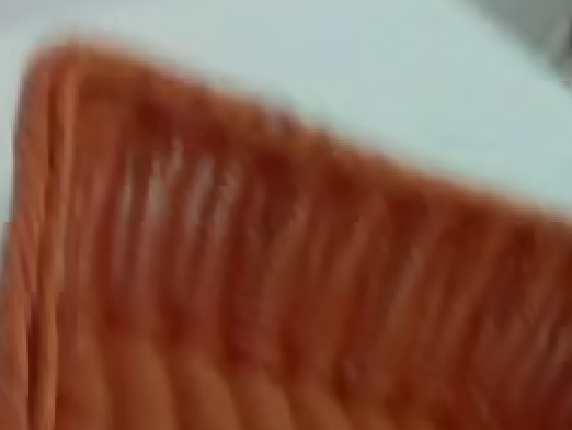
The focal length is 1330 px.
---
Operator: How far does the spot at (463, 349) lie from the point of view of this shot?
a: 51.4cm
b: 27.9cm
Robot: a: 51.4cm
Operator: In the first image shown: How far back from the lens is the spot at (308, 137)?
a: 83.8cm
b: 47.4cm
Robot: b: 47.4cm
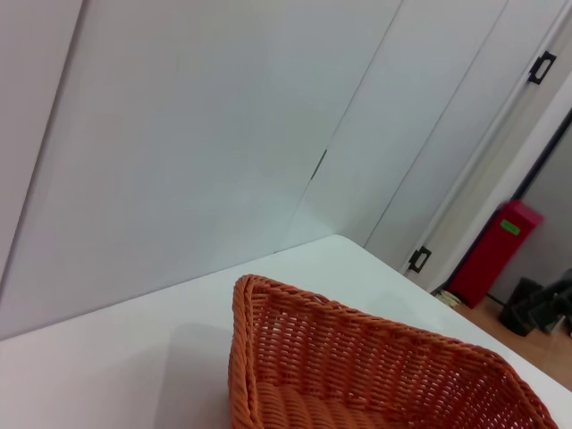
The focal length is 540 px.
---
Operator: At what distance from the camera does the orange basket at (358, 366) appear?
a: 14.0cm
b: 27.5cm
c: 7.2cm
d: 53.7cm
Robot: d: 53.7cm
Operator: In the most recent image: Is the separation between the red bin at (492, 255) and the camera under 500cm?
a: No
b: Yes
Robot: b: Yes
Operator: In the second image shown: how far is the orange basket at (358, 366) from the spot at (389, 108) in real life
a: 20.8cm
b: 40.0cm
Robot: b: 40.0cm
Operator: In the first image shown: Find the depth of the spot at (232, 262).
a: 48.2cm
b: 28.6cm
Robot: a: 48.2cm
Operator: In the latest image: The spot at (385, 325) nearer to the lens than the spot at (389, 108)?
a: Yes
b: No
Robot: a: Yes
